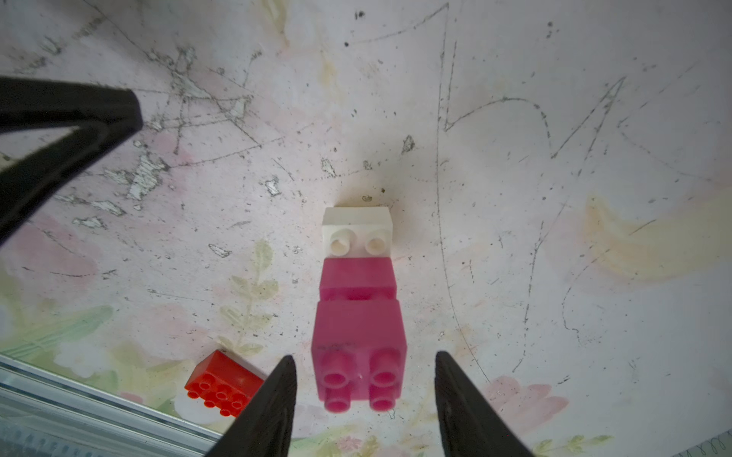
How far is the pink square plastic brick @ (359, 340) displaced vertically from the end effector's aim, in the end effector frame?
1.8 cm up
